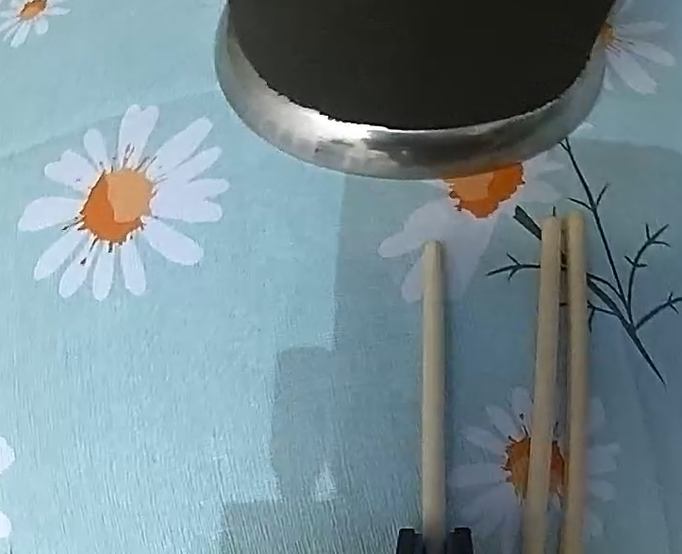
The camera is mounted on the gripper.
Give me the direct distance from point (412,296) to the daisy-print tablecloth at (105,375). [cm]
approximately 7.9 cm
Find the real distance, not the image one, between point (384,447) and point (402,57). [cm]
approximately 8.6 cm
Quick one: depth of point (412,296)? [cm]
approximately 13.9 cm
